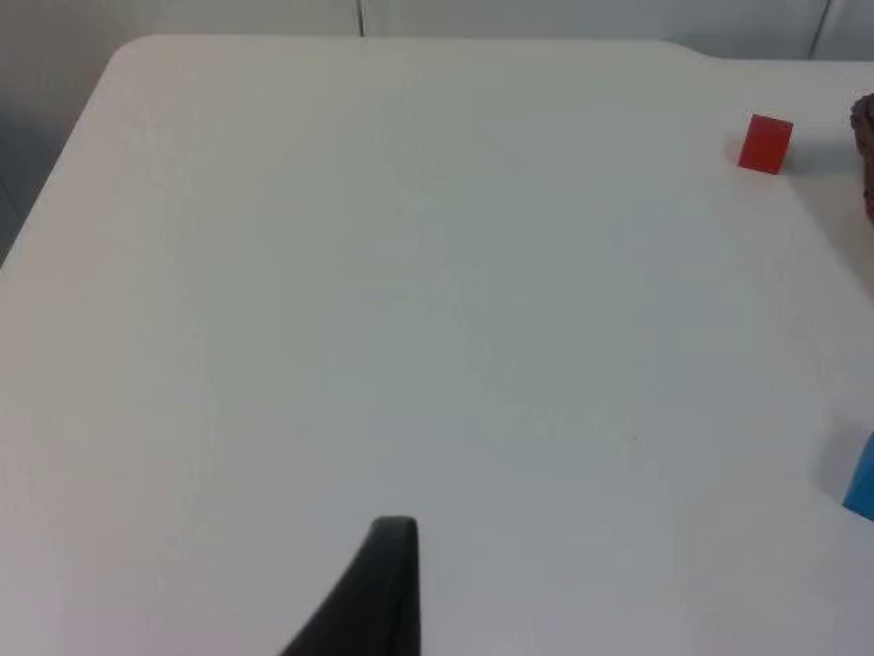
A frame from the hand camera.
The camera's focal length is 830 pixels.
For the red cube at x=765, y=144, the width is 2.8 centimetres.
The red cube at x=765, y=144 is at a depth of 60.9 centimetres.
